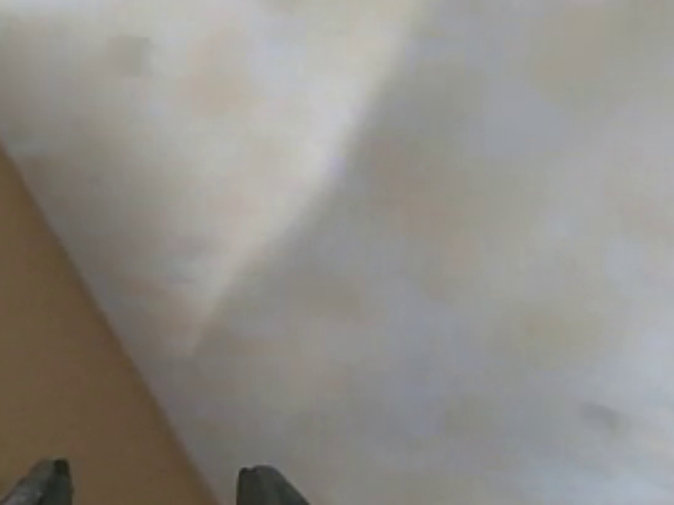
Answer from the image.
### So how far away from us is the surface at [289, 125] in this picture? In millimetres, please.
173

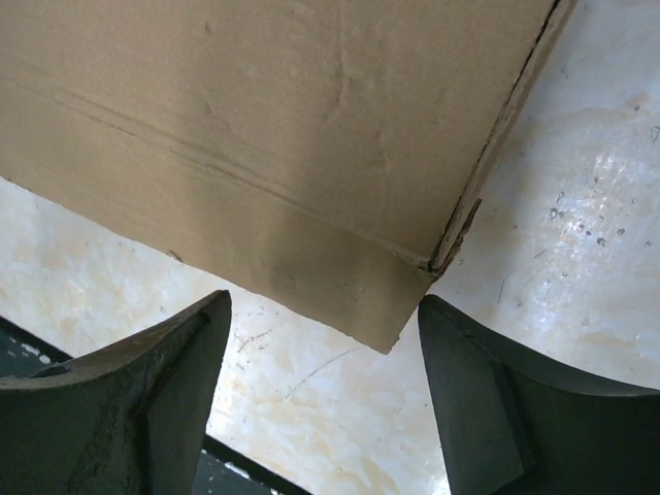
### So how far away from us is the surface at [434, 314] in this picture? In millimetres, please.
127

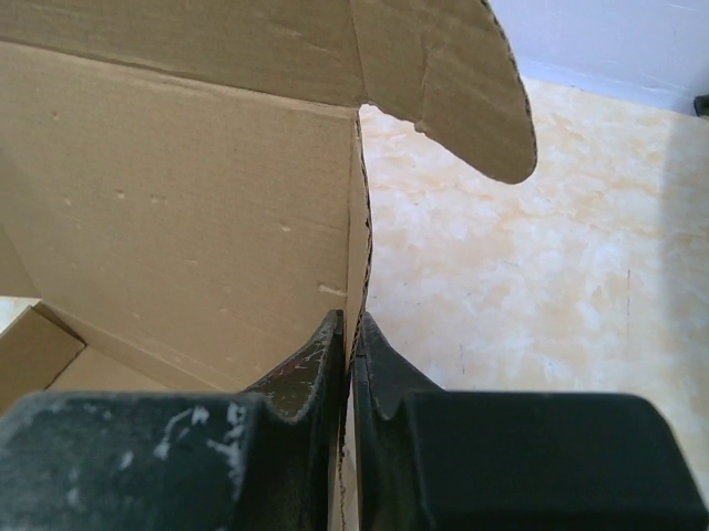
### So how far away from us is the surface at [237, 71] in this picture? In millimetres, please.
128

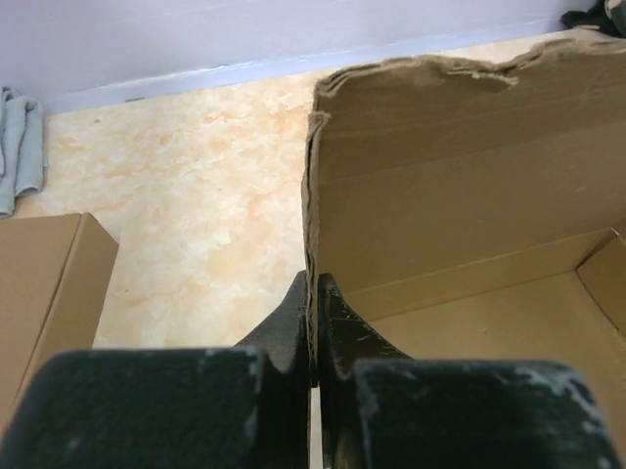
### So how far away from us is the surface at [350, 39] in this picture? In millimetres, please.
542

